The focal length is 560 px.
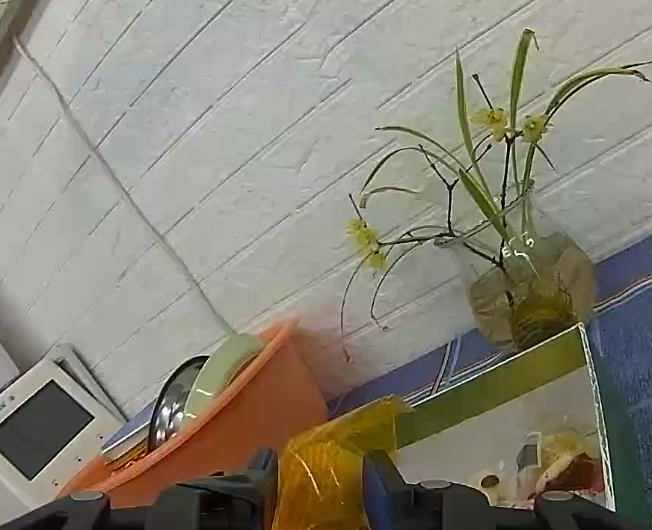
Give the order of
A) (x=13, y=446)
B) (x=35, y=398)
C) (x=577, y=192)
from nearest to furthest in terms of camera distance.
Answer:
(x=577, y=192) < (x=13, y=446) < (x=35, y=398)

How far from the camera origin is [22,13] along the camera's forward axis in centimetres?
62.1

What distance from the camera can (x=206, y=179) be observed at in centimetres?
63.0

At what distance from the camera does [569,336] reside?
10.68 inches

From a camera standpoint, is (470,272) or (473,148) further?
(473,148)

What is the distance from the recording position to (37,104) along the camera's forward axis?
2.235 ft

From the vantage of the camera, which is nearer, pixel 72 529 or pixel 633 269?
pixel 72 529

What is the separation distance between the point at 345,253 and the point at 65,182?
0.414 m

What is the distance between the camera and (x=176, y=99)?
0.605m

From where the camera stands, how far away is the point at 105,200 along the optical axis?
0.697 metres

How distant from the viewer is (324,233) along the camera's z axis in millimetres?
601

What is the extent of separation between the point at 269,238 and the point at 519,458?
427mm

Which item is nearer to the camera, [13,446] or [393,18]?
[393,18]

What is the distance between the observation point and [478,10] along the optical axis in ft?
1.510

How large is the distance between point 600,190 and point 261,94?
35.3cm

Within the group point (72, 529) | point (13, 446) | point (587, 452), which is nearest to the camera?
point (72, 529)

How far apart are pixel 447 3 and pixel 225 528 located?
0.495 meters

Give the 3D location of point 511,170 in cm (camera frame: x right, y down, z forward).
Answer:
(13.8, -7.3, 39.8)

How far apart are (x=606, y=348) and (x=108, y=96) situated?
608 millimetres

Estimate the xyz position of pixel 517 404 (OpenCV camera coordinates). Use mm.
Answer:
(107, 76, 291)

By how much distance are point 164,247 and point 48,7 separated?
0.370 meters

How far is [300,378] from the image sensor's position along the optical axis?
565mm

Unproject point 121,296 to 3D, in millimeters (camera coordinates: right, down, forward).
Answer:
(-288, 40, 749)
